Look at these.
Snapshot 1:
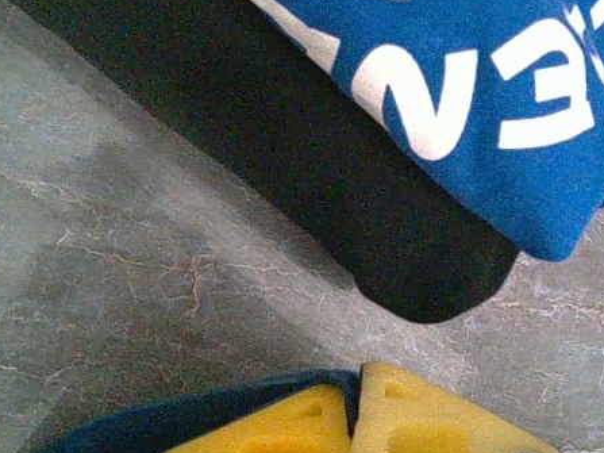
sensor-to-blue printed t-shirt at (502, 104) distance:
4.3 inches.
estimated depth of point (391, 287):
6.3 inches.
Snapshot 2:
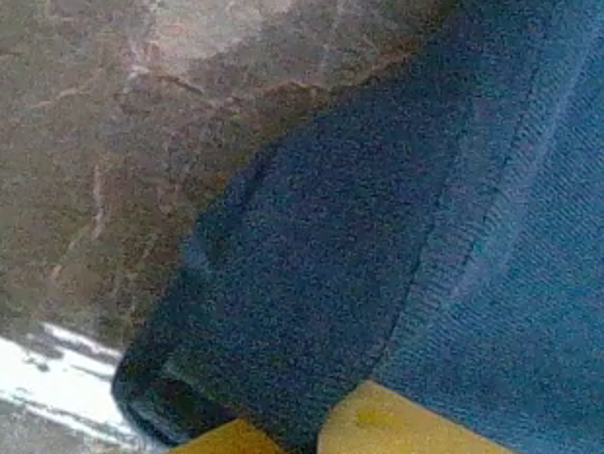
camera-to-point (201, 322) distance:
3.7 inches.
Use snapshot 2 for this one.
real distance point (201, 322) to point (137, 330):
0.8 inches.
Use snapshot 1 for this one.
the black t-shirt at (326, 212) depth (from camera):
5.7 inches.
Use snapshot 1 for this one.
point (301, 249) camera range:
8.0 inches.
